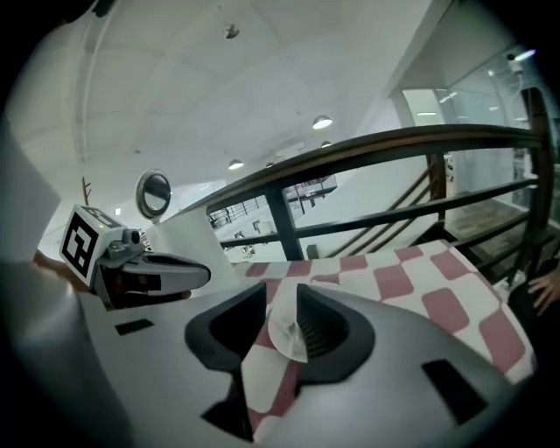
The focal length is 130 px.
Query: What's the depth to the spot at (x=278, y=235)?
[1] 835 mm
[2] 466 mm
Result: [2] 466 mm
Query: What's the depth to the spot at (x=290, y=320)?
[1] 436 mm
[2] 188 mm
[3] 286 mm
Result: [2] 188 mm
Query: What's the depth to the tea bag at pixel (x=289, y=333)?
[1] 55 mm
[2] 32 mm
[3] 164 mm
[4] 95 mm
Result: [3] 164 mm
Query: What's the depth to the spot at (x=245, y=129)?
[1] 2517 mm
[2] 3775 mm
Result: [2] 3775 mm
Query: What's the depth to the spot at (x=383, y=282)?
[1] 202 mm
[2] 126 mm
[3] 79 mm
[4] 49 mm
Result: [1] 202 mm
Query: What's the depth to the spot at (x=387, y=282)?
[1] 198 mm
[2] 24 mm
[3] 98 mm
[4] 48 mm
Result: [1] 198 mm
